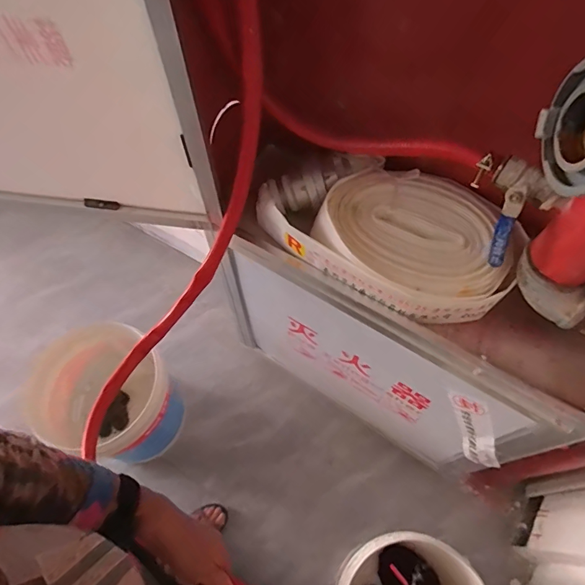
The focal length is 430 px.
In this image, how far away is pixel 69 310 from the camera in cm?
161.2

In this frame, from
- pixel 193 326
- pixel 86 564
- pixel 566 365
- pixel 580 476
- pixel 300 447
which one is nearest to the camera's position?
pixel 86 564

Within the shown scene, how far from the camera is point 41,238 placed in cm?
166.5

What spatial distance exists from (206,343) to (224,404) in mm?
224

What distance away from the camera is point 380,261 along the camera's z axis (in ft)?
2.044

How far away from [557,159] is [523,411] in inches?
15.99

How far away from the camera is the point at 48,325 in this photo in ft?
5.266

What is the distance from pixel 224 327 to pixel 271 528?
0.641 metres

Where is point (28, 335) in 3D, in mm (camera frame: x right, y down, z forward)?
(-972, 158, 1587)

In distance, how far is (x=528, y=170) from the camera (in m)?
0.473

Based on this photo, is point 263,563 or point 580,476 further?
point 263,563

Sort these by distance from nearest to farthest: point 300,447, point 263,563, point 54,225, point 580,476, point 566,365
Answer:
1. point 566,365
2. point 580,476
3. point 263,563
4. point 300,447
5. point 54,225

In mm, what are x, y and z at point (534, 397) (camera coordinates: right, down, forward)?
(348, 151, 621)

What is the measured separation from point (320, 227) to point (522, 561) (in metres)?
1.090

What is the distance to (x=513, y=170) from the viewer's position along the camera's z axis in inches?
18.75

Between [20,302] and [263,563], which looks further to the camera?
[20,302]

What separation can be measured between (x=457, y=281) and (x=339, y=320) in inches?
26.07

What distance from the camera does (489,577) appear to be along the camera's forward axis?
3.701 feet

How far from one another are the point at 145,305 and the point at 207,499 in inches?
24.94

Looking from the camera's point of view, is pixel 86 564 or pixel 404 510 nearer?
pixel 86 564

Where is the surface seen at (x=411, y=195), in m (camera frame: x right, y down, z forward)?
(0.182, -0.148, 0.659)

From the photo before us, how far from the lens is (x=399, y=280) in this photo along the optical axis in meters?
0.618

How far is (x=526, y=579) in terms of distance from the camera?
44.24 inches
